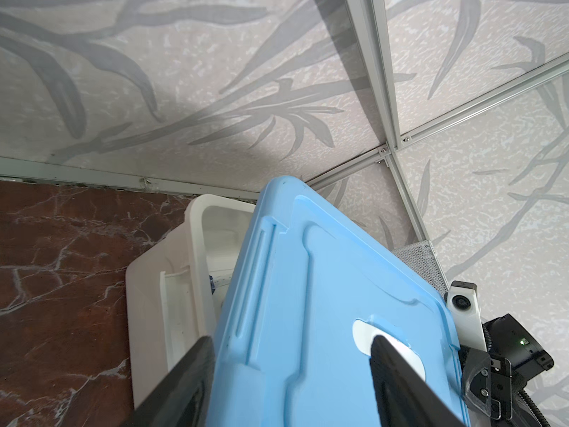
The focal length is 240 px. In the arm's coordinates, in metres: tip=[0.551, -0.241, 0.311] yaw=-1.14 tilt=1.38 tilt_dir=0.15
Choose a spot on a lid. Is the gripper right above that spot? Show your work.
Lid: pixel (322, 289)
Going straight down, the gripper lands at: (14, 414)
Gap right in the picture ~ 0.074 m
Gap up in the picture ~ 0.062 m
Picture right, in the arm's axes = (cos(yaw), sin(yaw)) = (cos(-1.14), sin(-1.14)) = (0.418, -0.909)
Picture up, in the arm's axes = (-sin(yaw), cos(yaw)) = (0.909, 0.418)
Move = gap right * picture right + gap up * picture up = 0.074 * (0.418, -0.909) + 0.062 * (0.909, 0.418) = (0.087, -0.041) m
Target = tip + move = (0.551, -0.241) + (0.087, -0.041) = (0.638, -0.282) m
Distance to move = sqrt(0.087**2 + (-0.041)**2) = 0.096 m
Lined up (within 0.02 m)? 0.096 >= 0.02, so no
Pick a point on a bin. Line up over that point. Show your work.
Bin: pixel (159, 296)
Going straight down, the gripper lands at: (14, 414)
Gap right in the picture ~ 0.011 m
Gap up in the picture ~ 0.065 m
Picture right, in the arm's axes = (cos(yaw), sin(yaw)) = (cos(-1.14), sin(-1.14)) = (0.418, -0.909)
Picture up, in the arm's axes = (-sin(yaw), cos(yaw)) = (0.909, 0.418)
Move = gap right * picture right + gap up * picture up = 0.011 * (0.418, -0.909) + 0.065 * (0.909, 0.418) = (0.064, 0.017) m
Target = tip + move = (0.551, -0.241) + (0.064, 0.017) = (0.615, -0.224) m
Distance to move = sqrt(0.064**2 + 0.017**2) = 0.066 m
Already lined up (within 0.02 m)? 0.066 >= 0.02, so no
